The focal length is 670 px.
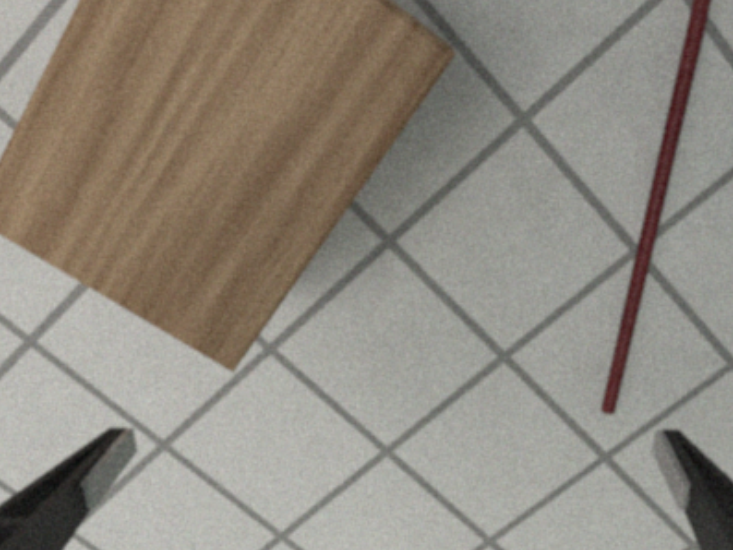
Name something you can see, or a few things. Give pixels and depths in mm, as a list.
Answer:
- block (209, 131): 117 mm

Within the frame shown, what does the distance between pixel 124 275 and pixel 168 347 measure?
0.188 feet

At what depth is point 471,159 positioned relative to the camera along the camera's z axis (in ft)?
0.51

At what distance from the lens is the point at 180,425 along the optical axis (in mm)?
189

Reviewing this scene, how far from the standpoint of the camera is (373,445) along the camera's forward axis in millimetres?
186

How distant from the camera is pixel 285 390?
0.18 m

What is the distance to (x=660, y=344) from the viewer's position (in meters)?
0.17

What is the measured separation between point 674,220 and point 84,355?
0.15 metres

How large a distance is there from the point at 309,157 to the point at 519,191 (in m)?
0.06

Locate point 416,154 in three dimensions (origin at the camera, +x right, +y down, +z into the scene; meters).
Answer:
(0.012, -0.028, 0.156)

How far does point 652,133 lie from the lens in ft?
0.49

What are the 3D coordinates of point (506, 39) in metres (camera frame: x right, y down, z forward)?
(0.031, -0.052, 0.145)

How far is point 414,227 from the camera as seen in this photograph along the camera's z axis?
0.16 meters

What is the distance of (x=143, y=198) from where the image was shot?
122mm
